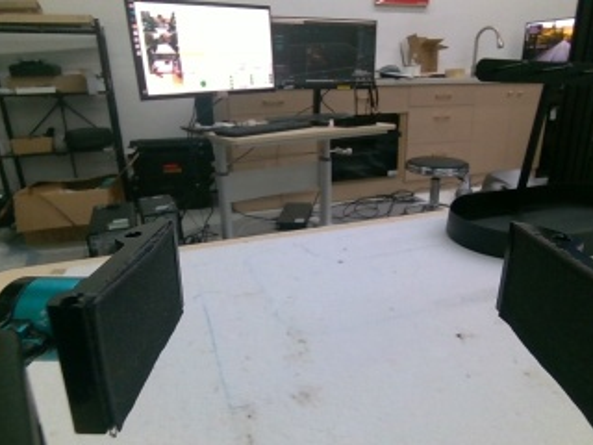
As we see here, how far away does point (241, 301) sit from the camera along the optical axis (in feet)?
1.152

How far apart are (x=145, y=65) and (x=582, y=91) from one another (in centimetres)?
151.8

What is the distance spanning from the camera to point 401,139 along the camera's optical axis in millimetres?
2894

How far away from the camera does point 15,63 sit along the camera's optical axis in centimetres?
249.3

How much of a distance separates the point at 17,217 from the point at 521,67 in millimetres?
2504

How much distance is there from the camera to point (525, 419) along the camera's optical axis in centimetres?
21.7

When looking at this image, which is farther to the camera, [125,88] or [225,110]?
[125,88]

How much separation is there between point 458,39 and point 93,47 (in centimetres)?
275.4

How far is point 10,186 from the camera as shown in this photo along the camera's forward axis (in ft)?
8.545

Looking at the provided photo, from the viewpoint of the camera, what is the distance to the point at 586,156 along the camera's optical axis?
1336 millimetres

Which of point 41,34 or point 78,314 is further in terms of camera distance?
point 41,34

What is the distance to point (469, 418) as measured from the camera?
0.721ft

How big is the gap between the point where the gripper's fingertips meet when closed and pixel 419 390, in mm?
171

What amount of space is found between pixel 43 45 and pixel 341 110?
1975 mm

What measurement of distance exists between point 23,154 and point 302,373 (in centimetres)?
284.2

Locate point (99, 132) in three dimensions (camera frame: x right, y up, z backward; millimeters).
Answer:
(-1281, 583, -2616)

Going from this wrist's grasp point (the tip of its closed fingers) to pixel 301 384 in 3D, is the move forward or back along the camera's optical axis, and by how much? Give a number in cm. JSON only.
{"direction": "forward", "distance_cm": 13.7}

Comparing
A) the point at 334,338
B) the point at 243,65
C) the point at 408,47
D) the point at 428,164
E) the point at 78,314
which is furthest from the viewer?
the point at 408,47

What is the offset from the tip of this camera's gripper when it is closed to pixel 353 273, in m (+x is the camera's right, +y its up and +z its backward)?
(0.045, -0.043, -0.282)

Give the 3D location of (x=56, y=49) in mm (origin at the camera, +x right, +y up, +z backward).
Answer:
(-1554, 1122, -2603)

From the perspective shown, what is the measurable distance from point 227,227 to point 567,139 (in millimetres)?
1406

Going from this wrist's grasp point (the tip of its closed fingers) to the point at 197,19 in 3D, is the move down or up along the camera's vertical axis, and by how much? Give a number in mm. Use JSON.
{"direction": "up", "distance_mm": 806}

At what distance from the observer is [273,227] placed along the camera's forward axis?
246.0cm

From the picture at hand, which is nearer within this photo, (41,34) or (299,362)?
(299,362)

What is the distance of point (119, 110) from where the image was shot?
2767 mm

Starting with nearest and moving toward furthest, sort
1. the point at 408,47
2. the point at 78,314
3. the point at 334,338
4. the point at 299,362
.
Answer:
the point at 78,314 → the point at 299,362 → the point at 334,338 → the point at 408,47

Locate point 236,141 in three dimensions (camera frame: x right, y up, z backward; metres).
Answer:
(-0.215, 0.287, -1.440)
